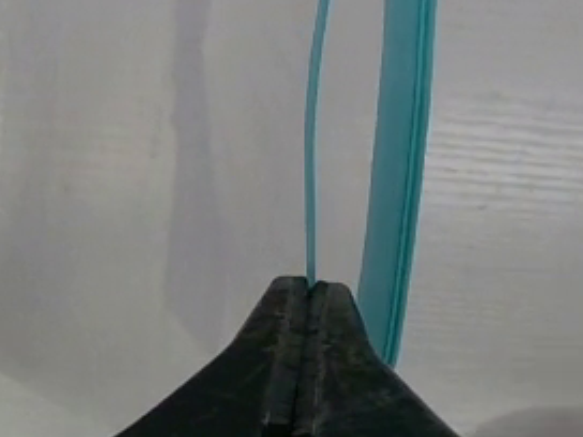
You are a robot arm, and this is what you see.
The spot at pixel x=217, y=320 has a depth from the camera of 30.9 cm.
The picture puts the spot at pixel x=95, y=200 at a depth of 30.2 cm.
The distance separating the spot at pixel x=95, y=200 and the spot at pixel x=33, y=365 is roughly 6.2 cm.
Measured in 3D, the distance from the spot at pixel x=536, y=63 to the spot at pixel x=217, y=320 is 15.7 cm.
The camera sees the spot at pixel x=536, y=63 at a depth of 32.2 cm.
